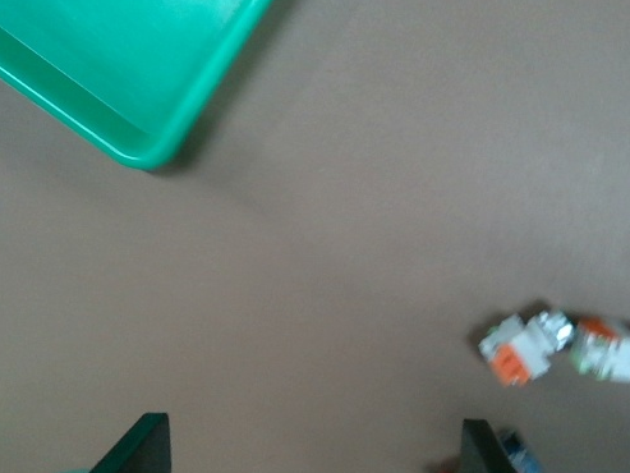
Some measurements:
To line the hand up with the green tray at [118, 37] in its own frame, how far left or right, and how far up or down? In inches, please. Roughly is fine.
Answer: The gripper should go 6 in left and 8 in up.
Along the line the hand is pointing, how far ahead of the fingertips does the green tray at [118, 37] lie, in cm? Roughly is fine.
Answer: That'd be 18 cm.
